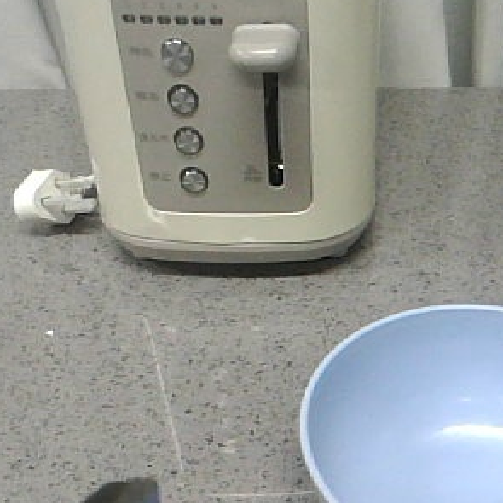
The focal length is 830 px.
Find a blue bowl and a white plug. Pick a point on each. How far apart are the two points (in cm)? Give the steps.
Blue bowl: at (454, 420), depth: about 35.8 cm
White plug: at (48, 195), depth: about 47.4 cm
Gap in the image plane: about 24.5 cm
Depth gap = 47.4 - 35.8 = 11.6 cm
Straight-line distance = sqrt(gap in the image plane^2 + depth gap^2) = sqrt(24.5^2 + 11.6^2) = 27.1 cm
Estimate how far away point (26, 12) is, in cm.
60.6
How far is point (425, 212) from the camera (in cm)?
51.2
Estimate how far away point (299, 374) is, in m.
0.398
